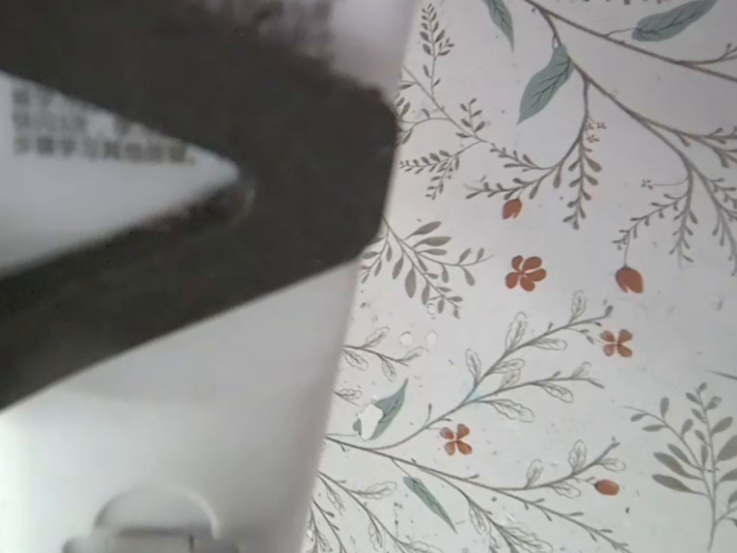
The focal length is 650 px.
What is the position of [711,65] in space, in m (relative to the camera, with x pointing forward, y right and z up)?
(0.346, 0.139, 0.087)

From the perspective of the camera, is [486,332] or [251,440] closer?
[251,440]

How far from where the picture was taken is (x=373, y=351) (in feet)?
1.164

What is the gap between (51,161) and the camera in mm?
60

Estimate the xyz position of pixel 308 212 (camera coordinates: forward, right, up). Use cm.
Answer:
(6.5, -0.6, 0.6)

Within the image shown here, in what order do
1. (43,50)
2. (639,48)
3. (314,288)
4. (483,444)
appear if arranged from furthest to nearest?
(639,48), (483,444), (314,288), (43,50)

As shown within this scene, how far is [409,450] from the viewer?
33.5 centimetres

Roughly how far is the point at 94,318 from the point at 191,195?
0.016 meters

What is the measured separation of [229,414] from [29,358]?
0.090 ft

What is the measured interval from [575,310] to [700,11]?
139 millimetres

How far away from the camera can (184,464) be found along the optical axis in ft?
0.263

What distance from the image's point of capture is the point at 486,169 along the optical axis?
36.4 centimetres

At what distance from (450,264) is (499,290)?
26 mm

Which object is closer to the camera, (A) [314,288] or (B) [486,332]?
(A) [314,288]

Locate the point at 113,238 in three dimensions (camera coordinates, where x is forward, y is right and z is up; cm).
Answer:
(6.3, -2.6, 0.4)

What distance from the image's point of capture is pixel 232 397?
0.078 metres

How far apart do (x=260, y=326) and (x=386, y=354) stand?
27.9cm

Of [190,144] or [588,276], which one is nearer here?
[190,144]

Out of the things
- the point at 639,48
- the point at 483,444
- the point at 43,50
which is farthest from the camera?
the point at 639,48

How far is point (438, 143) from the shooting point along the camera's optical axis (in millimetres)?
376

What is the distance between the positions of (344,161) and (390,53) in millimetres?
11

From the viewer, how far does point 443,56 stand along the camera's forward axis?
0.391 m

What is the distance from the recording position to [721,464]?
0.989 ft
